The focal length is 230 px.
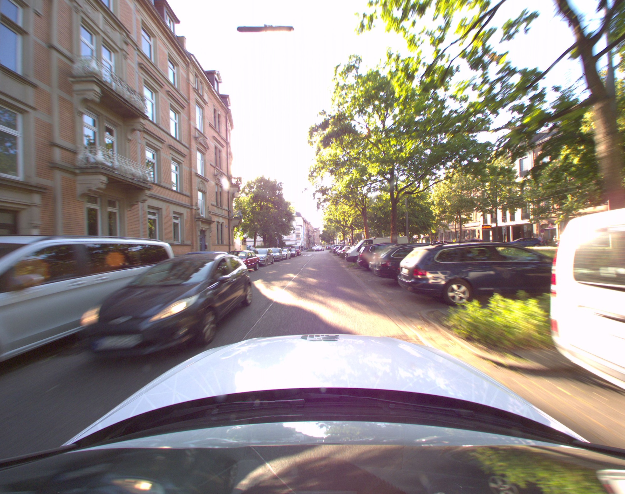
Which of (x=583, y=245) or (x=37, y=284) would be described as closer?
(x=583, y=245)

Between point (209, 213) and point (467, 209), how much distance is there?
118 feet

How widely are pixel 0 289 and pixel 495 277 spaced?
863 centimetres

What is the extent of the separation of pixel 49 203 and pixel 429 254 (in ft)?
42.8

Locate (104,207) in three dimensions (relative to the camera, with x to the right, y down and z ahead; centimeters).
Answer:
(-975, -170, 1071)

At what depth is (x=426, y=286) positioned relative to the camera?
5.66m

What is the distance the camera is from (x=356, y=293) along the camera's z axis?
24.8ft

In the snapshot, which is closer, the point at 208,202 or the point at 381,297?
the point at 381,297

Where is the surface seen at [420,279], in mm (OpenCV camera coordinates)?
(2531, 820, 5704)

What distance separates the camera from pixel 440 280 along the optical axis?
5.60 meters

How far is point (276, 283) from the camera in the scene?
985 cm

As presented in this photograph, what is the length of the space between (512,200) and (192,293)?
4322 cm

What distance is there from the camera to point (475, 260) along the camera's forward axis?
563 centimetres

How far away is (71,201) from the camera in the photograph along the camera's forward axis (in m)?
9.22

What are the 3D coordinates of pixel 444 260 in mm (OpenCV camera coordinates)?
(3056, 342, 5613)

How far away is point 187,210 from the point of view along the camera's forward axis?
1752cm

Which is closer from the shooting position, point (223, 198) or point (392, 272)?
point (392, 272)

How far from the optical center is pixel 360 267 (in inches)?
600

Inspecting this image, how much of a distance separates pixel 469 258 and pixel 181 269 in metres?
6.95

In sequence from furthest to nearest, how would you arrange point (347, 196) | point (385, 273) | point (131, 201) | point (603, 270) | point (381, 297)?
point (347, 196) > point (131, 201) > point (385, 273) > point (381, 297) > point (603, 270)

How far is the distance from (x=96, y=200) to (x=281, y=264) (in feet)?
41.5

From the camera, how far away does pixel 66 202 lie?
9088mm

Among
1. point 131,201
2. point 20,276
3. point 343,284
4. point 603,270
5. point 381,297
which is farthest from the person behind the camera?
point 131,201
